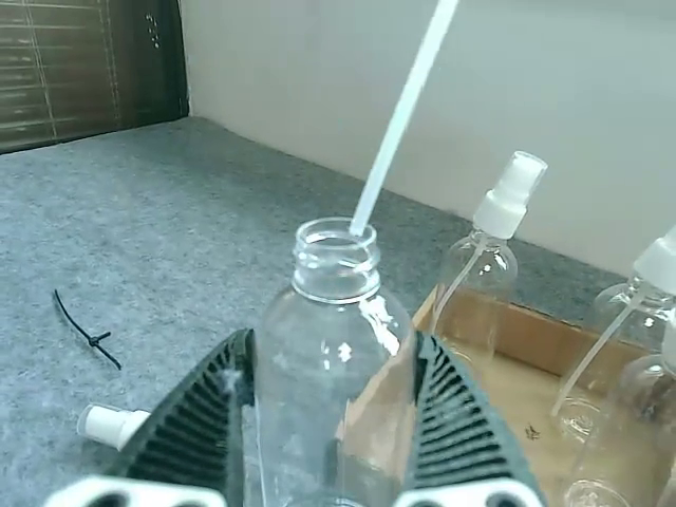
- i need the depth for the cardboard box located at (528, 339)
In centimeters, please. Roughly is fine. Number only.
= 31
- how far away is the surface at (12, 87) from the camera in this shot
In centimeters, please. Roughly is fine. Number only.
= 55
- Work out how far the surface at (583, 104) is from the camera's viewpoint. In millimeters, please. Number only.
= 402
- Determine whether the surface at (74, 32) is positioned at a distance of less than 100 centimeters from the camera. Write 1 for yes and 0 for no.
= 1
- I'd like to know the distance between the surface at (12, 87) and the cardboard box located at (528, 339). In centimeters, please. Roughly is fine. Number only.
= 62
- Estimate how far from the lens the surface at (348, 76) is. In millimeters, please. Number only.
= 533
